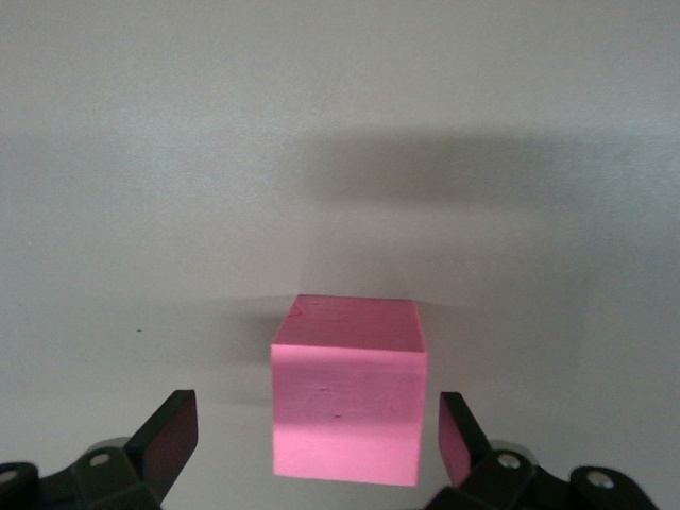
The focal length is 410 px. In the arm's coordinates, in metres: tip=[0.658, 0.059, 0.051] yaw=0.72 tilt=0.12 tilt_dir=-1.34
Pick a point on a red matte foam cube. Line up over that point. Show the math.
Red matte foam cube: at (350, 398)
Going straight down, the gripper lands at: (317, 415)
Offset right in the image ≈ 0.013 m
Offset up in the image ≈ 0.009 m
Image right, in the arm's axes = (cos(yaw), sin(yaw)) = (cos(0.72), sin(0.72)) = (0.752, 0.659)
Image up, in the arm's axes = (-sin(yaw), cos(yaw)) = (-0.659, 0.752)
Move = offset right × image right + offset up × image up = 0.013 × (0.752, 0.659) + 0.009 × (-0.659, 0.752) = (0.004, 0.015) m
New position = tip + move = (0.658, 0.059) + (0.004, 0.015) = (0.662, 0.074) m
Distance to move = √(0.004² + 0.015²) = 0.016 m
Lined up before moving (within 0.02 m)? 0.016 < 0.02, so yes
